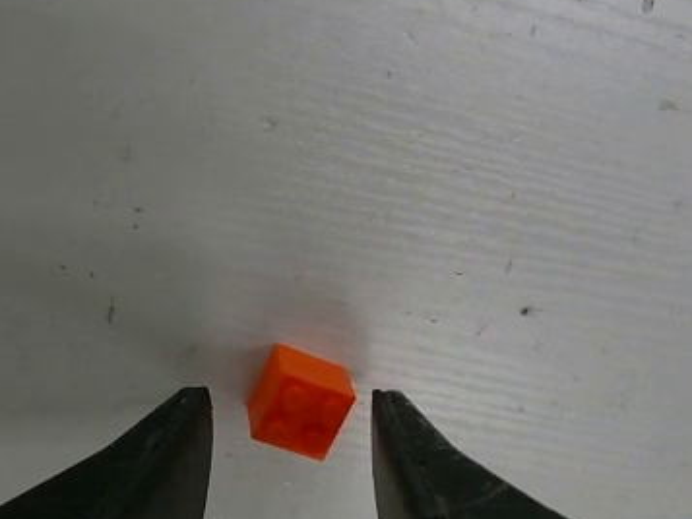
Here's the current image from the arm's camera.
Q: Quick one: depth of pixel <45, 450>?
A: ~14.9 cm
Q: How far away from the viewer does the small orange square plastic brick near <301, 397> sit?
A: ~14.2 cm
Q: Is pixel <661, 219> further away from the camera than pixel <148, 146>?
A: Yes
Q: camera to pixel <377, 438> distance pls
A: ~12.5 cm
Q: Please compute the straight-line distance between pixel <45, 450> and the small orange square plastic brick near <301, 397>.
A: ~5.4 cm
